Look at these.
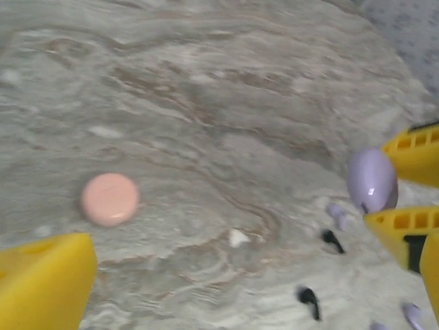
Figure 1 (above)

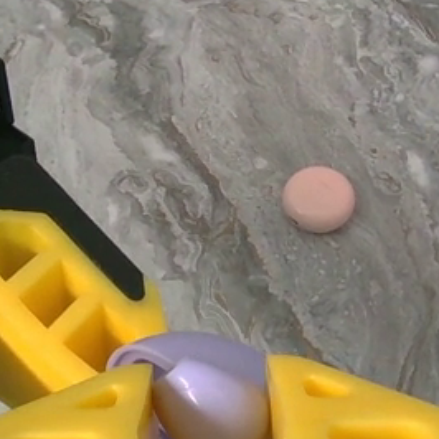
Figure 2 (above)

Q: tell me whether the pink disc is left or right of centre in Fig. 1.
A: left
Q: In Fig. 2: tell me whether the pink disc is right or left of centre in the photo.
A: right
